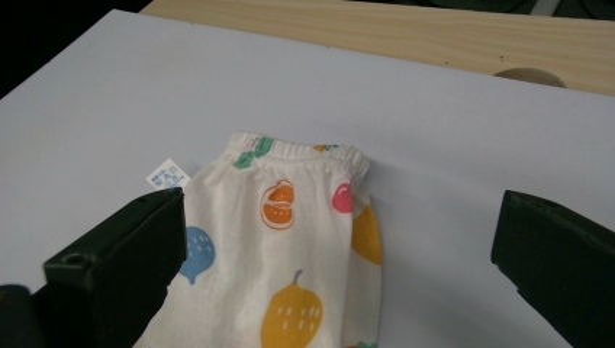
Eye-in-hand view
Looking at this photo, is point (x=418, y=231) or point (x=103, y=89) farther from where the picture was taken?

Point (x=103, y=89).

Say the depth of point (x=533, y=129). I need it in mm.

174 mm.

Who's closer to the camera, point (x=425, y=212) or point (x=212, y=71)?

Point (x=425, y=212).

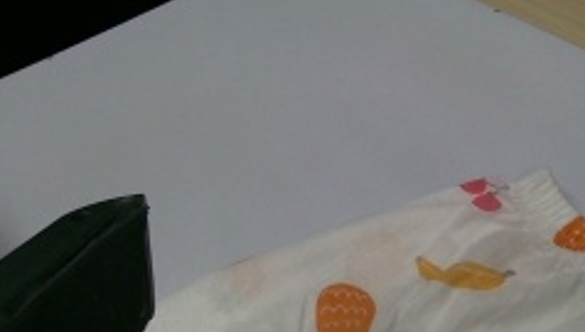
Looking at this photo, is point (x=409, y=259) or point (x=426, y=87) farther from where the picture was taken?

Point (x=426, y=87).

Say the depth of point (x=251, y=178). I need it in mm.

285 mm.

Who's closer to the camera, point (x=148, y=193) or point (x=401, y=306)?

Point (x=401, y=306).

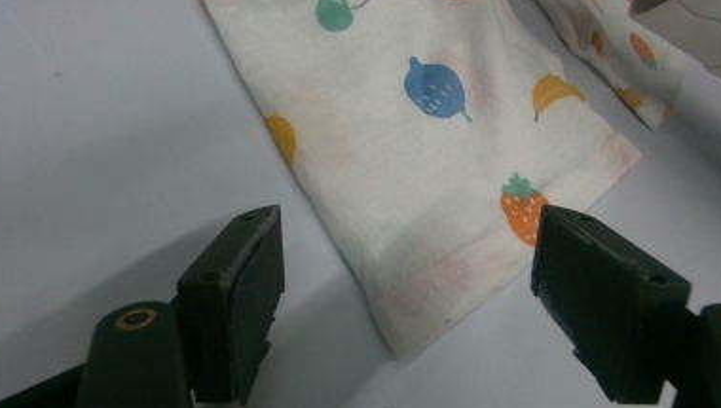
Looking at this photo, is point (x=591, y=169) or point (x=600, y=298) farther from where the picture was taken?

Point (x=591, y=169).

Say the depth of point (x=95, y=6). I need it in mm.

126 mm.

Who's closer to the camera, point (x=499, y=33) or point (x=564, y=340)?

Point (x=564, y=340).

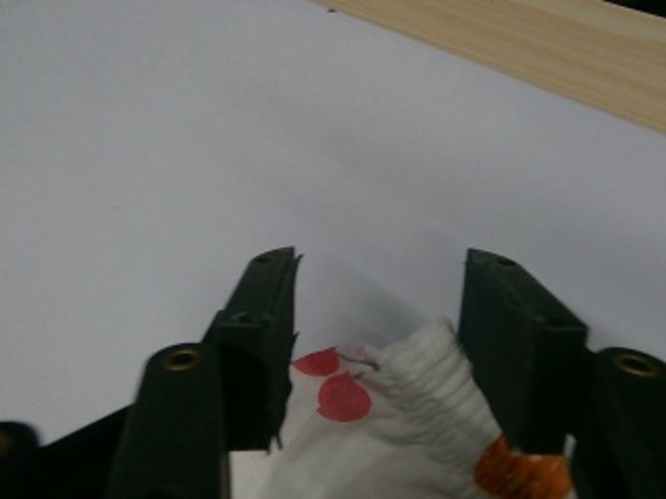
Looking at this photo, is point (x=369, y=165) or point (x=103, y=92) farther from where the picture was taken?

Point (x=103, y=92).

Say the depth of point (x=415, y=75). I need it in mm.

177 mm.

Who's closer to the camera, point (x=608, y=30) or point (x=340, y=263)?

Point (x=340, y=263).

